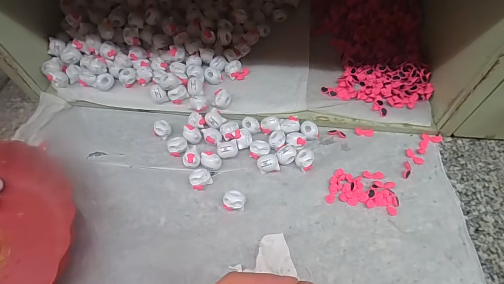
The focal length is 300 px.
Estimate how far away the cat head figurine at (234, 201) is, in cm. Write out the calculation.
Opposite edges: (222, 200), (246, 200)
Real span: about 2.8 cm
Span in pixels = 246 - 222 = 24 px
Distance = focal length * real span / span in pixels = 300 * 2.8 / 24 = 35.0 cm
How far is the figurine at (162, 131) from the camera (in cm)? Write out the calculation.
Opposite edges: (163, 119), (163, 140)
Real span: about 2.7 cm
Span in pixels = 140 - 119 = 21 px
Distance = focal length * real span / span in pixels = 300 * 2.7 / 21 = 38.6 cm
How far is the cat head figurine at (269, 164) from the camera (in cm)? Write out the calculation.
Opposite edges: (257, 166), (278, 161)
Real span: about 2.7 cm
Span in pixels = sqrt((278 - 257)^2 + (166 - 161)^2) = 22 px
Distance = focal length * real span / span in pixels = 300 * 2.7 / 22 = 36.8 cm
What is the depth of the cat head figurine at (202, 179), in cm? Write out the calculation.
Opposite edges: (189, 183), (210, 173)
Real span: about 2.8 cm
Span in pixels = sqrt((210 - 189)^2 + (183 - 173)^2) = 23 px
Distance = focal length * real span / span in pixels = 300 * 2.8 / 23 = 36.5 cm
